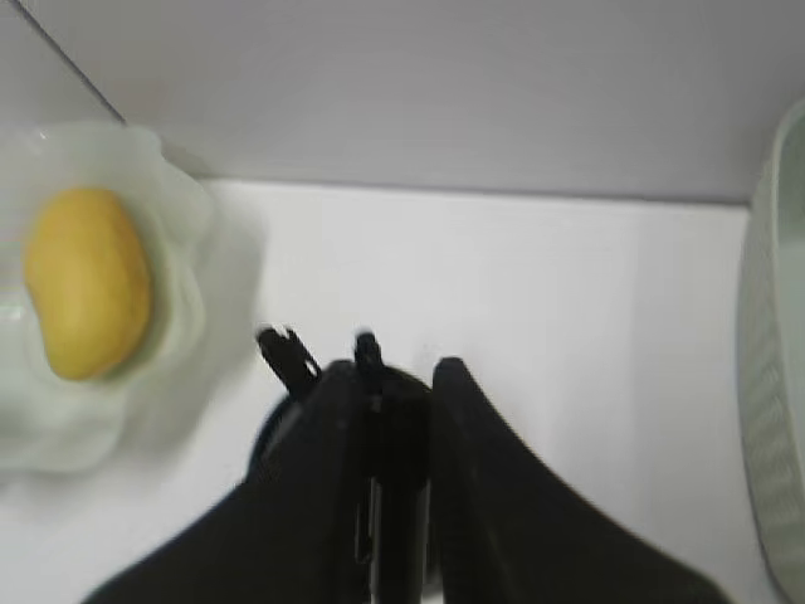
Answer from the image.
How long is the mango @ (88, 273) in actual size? About 11.4 centimeters
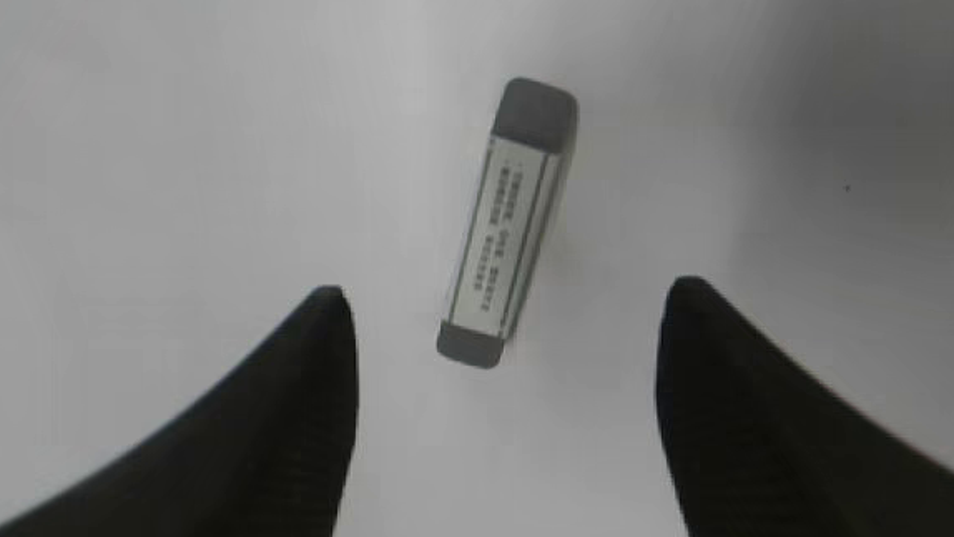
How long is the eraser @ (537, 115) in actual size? About 6.6 centimeters
